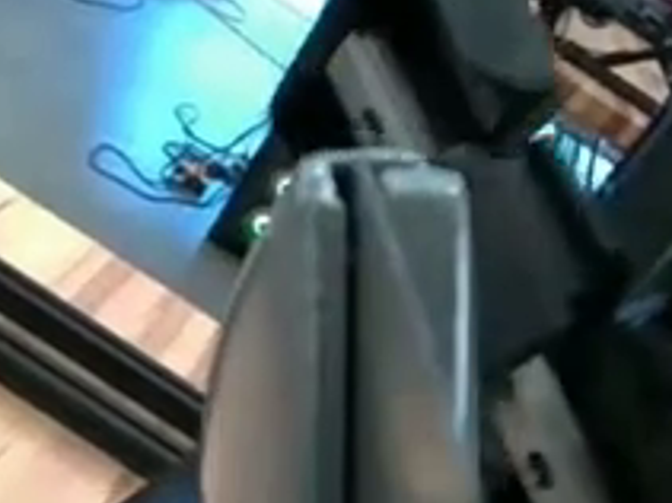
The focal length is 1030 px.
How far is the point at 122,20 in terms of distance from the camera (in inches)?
153.11

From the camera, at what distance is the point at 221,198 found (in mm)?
3156

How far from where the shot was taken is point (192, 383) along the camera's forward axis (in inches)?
25.37

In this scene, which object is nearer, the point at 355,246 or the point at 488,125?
the point at 355,246

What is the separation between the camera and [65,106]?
121.84 inches

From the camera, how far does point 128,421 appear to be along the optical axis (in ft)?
1.854

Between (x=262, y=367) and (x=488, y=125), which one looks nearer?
(x=262, y=367)

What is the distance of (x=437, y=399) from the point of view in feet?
0.234

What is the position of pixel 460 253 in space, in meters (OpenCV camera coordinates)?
(0.009, 0.000, 0.076)

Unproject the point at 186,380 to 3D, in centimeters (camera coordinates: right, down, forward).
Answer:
(-9.2, 7.9, 62.2)

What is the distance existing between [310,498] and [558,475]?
9.3 centimetres

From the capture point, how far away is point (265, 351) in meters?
0.075

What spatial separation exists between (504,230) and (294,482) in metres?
0.083

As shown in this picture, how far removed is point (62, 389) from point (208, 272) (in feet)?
7.302

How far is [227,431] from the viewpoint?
0.076m

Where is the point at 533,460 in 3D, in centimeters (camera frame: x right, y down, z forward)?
(2.9, 3.2, 15.7)

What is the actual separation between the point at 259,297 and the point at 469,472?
20mm

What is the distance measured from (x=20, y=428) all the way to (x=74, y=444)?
0.103 feet

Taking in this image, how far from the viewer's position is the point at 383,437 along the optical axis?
71 mm

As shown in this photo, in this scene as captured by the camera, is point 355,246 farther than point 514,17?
No
